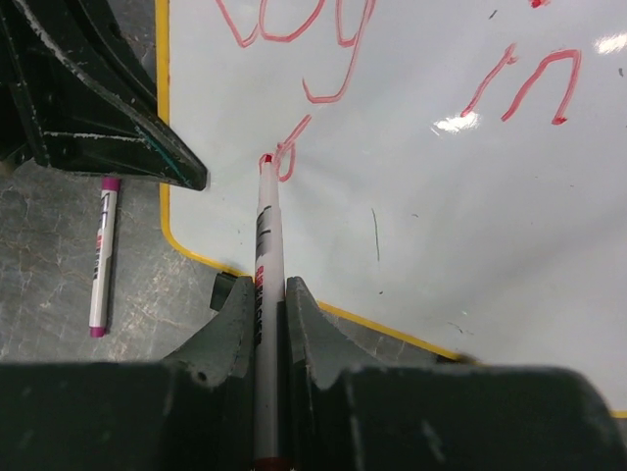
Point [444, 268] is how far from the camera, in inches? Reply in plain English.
The camera is separated from point [444, 268] by 8.7 in.
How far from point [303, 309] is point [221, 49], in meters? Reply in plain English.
In the real scene, point [221, 49] and point [303, 309] are separated by 0.119 m, point to point.
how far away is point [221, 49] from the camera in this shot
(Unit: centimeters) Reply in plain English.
The camera is separated from point [221, 49] by 17.1 cm.
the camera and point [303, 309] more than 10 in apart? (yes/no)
no
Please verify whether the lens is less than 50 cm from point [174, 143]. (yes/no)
yes
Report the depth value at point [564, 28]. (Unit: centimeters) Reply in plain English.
Along the camera's viewing axis, point [564, 28] is 14.1 cm out.
